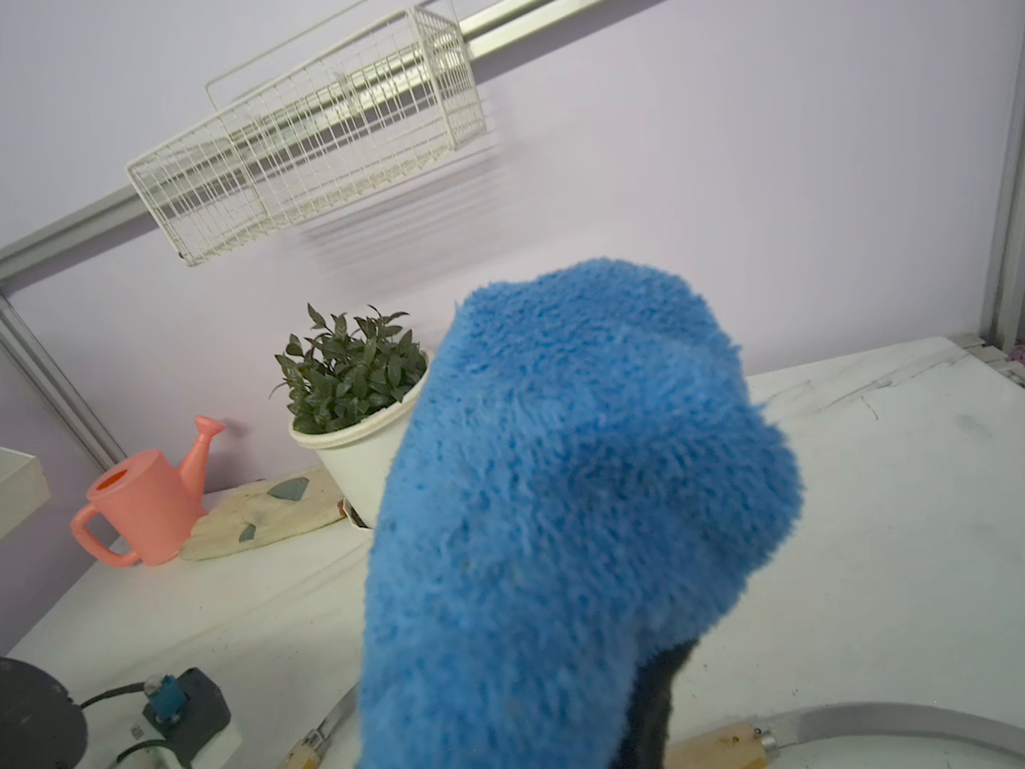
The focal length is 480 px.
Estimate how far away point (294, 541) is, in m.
0.581
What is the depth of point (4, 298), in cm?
68.6
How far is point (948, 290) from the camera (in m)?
0.482
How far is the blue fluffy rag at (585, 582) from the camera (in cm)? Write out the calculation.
True size ≈ 4.6 cm
Opposite edges: (382, 505), (707, 629)
Size in the image = √((707 − 382)² + (629 − 505)²) = 348 px
Depth = focal length × true size / size in the image = 480 × 4.6 / 348 = 6.3 cm
